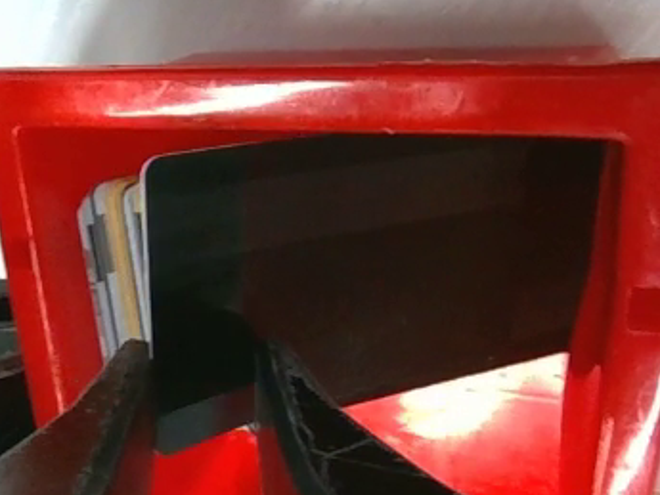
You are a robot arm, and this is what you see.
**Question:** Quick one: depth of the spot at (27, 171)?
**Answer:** 152 millimeters

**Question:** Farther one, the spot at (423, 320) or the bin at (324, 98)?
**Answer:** The spot at (423, 320)

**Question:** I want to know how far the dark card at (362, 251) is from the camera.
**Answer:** 150 millimeters

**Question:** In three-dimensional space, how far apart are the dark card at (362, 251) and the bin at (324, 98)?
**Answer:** 31 millimeters

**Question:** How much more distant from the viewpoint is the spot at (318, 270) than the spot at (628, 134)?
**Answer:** 25 millimeters

